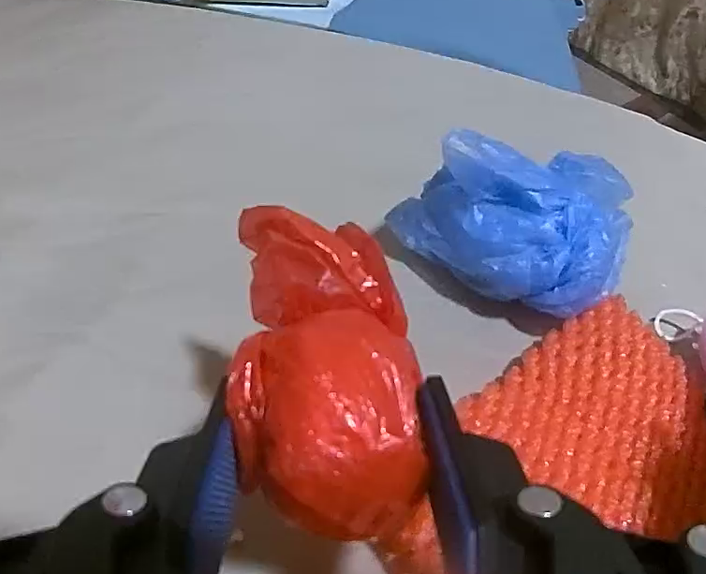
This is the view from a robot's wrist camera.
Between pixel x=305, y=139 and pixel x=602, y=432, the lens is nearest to pixel x=602, y=432.
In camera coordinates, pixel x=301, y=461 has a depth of 9.9 centimetres.
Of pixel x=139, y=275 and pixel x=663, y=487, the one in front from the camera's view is pixel x=663, y=487.
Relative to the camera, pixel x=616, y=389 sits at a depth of 19.6 centimetres.
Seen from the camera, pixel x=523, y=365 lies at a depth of 20.3 centimetres.
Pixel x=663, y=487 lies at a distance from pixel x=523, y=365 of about 7.0 centimetres.
